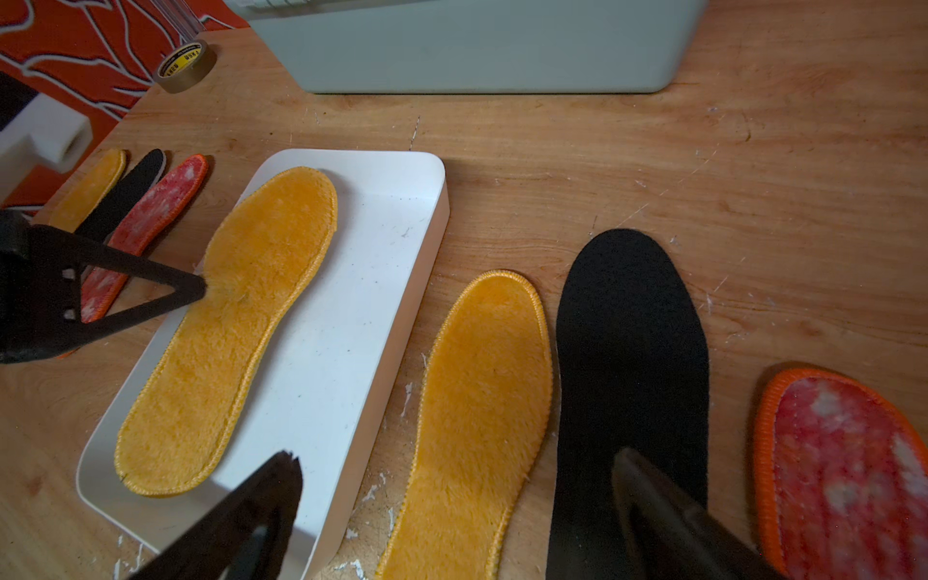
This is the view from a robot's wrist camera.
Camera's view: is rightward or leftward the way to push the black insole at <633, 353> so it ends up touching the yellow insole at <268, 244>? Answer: leftward
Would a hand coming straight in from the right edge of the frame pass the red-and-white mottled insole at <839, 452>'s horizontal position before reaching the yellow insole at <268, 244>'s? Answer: yes
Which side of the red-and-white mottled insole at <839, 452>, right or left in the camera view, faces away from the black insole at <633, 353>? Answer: right
